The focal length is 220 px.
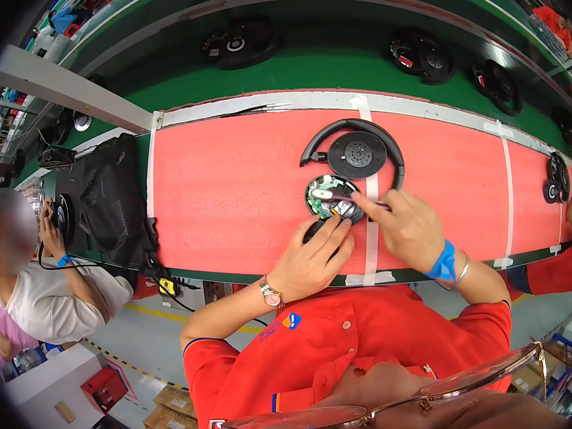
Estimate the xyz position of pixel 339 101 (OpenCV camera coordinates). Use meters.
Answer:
(0.090, -0.196, 0.337)

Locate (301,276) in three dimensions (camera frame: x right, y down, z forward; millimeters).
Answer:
(20, 80, 277)

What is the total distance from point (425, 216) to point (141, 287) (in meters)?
1.049

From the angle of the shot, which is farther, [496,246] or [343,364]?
[496,246]

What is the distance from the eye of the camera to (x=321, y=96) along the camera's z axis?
0.341 m

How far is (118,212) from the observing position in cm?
32.9

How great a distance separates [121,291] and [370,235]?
837mm

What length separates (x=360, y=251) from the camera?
1.087ft

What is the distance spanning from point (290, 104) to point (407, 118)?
20.6 centimetres

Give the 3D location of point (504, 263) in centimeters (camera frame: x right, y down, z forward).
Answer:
(47.5, 10.4, 29.4)

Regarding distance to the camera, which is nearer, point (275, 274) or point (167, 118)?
point (275, 274)

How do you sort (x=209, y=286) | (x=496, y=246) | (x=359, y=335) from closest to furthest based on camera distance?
(x=359, y=335), (x=496, y=246), (x=209, y=286)

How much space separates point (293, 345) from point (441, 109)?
1.548 ft

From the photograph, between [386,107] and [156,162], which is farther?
[156,162]

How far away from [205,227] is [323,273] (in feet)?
0.697

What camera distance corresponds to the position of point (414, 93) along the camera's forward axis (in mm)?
323

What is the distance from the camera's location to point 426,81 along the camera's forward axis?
0.311 m

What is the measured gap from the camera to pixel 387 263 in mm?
330

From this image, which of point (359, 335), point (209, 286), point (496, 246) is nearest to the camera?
point (359, 335)

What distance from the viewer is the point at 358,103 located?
33.1cm

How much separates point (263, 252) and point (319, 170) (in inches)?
6.17

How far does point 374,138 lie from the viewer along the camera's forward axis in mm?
300

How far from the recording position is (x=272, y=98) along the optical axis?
34.9 cm
